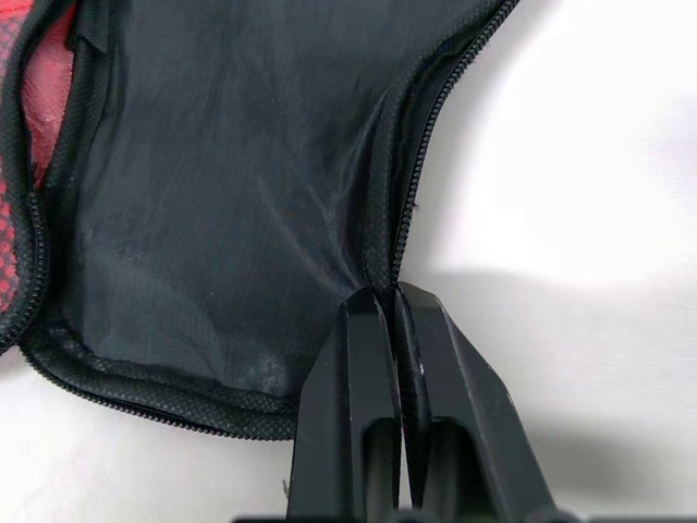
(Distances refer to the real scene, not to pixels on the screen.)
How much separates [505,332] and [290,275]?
2.04 inches

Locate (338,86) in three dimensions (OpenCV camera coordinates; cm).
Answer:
(-0.1, -4.7, 11.4)

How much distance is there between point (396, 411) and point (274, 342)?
45 mm

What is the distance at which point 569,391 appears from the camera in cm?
9.1

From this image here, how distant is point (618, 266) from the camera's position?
0.096m

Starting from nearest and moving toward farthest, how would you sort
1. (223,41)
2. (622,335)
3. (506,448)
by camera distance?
(506,448), (622,335), (223,41)

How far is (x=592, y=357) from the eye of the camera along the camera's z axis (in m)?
0.092

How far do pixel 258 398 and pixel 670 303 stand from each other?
93 mm

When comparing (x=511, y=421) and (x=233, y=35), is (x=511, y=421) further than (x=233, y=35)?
No

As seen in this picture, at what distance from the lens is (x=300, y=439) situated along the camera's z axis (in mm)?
60

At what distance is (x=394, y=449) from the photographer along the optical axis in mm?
63

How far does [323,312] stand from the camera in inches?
3.91

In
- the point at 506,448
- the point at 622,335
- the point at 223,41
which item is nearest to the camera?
the point at 506,448

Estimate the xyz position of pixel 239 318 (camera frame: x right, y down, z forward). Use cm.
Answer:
(-2.5, 1.4, 10.3)

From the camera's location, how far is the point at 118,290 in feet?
0.360

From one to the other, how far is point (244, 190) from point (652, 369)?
10.3 centimetres

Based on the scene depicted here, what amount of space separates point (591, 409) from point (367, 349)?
5.5 centimetres

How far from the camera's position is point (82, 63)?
0.424ft

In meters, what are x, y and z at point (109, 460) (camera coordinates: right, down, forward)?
(-0.063, 0.054, 0.114)

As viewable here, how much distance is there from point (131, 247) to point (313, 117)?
5.9cm

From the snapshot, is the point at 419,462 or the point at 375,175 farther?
the point at 375,175

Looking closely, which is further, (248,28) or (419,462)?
(248,28)

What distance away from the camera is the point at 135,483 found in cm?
11.0
